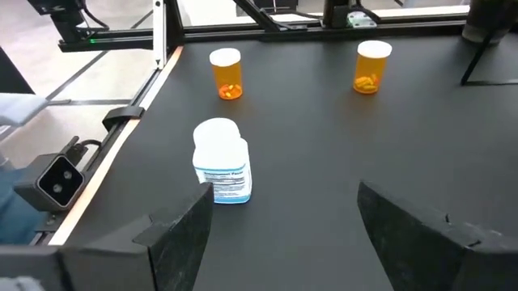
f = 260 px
1. Is the round white cap located at 223,56 supposed to come closer to the camera or go farther from the camera to get to the white bottle?
1. farther
2. closer
2
2. In this photo, which way must the round white cap located at 223,56 travel vertically to reach the white bottle: up or down?
1. up
2. down
2
3. Is the white bottle more than 9 centimeters wide from edge to edge?
1. No
2. Yes
1
